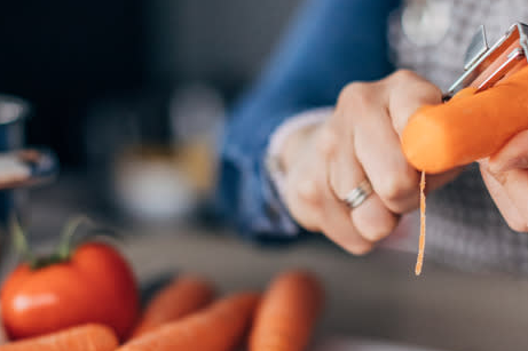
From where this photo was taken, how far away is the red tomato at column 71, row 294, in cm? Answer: 57.0cm
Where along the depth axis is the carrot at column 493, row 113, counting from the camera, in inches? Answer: 16.3in
